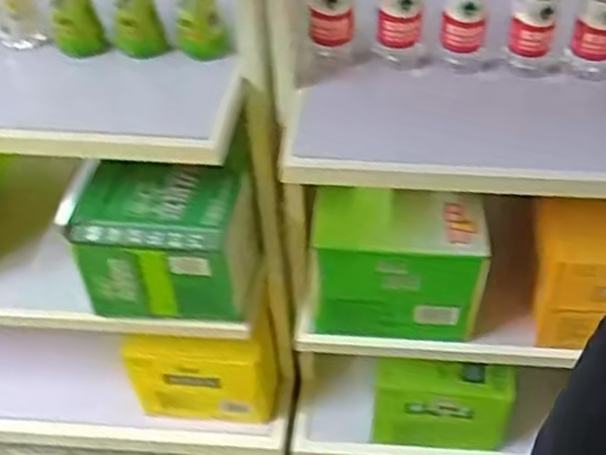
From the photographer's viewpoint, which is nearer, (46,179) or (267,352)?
(46,179)

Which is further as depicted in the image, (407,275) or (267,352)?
(267,352)

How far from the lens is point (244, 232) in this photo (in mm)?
1254

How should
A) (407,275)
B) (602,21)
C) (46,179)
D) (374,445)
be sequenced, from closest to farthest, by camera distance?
(602,21) → (407,275) → (46,179) → (374,445)

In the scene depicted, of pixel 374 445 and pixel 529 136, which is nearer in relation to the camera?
pixel 529 136

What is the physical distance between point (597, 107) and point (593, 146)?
0.228 feet

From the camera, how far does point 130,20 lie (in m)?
1.06

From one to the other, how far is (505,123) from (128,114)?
568 mm

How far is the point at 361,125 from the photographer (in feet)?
3.66

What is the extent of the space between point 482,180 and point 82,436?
3.375 feet

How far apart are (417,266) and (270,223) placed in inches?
11.43

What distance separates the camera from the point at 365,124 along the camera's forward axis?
3.657 ft

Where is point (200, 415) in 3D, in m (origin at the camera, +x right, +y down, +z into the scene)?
(-0.193, 0.358, 1.512)

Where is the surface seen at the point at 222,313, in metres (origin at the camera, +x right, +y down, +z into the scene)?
(-0.120, 0.130, 1.190)

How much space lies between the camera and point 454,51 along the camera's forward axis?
102.9 centimetres

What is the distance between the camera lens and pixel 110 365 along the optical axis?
1.68 metres

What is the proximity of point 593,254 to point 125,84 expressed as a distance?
0.71m

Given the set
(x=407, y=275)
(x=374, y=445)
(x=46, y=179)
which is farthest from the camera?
(x=374, y=445)

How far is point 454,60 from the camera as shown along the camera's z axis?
1.04 meters

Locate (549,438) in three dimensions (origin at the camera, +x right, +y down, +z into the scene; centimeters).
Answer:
(14.8, 12.7, 45.0)

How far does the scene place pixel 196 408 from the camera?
58.91 inches

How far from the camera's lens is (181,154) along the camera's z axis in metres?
0.96

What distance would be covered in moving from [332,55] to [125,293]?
0.46m
